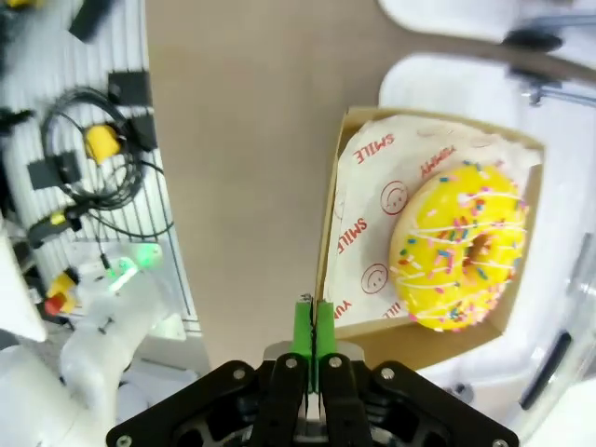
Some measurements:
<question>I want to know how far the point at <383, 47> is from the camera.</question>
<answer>Somewhere near 11.4 inches.</answer>
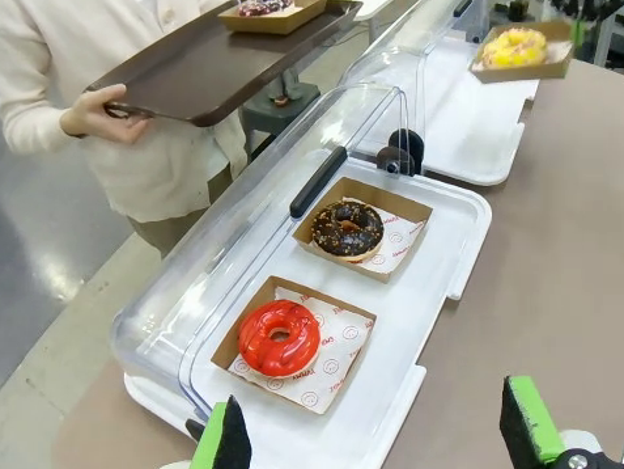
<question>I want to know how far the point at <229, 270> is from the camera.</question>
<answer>Somewhere near 16.5 inches.</answer>
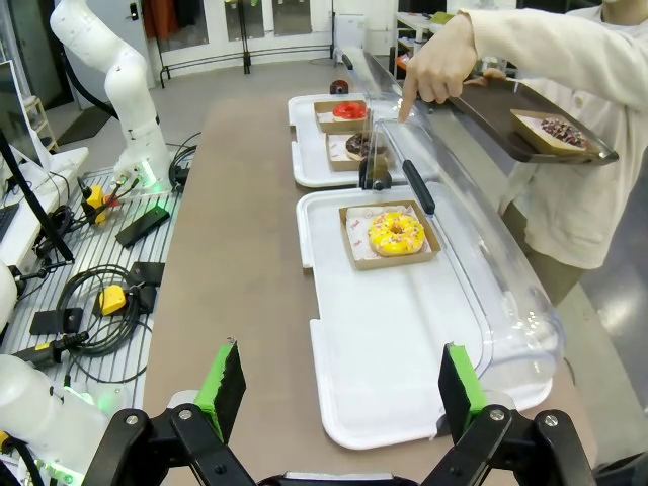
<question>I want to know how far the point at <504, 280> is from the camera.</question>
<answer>Somewhere near 13.4 inches.</answer>
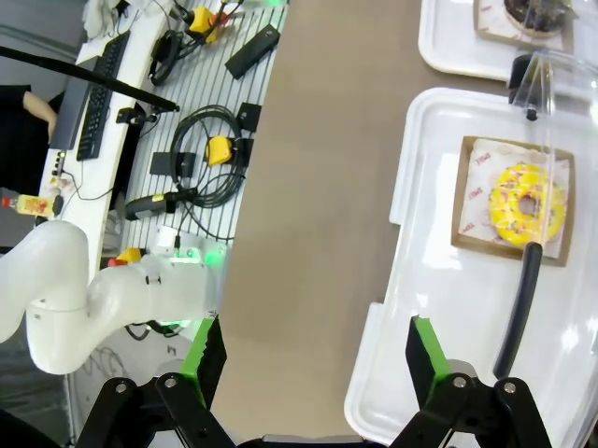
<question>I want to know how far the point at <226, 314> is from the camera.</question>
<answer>Somewhere near 20.9 inches.</answer>
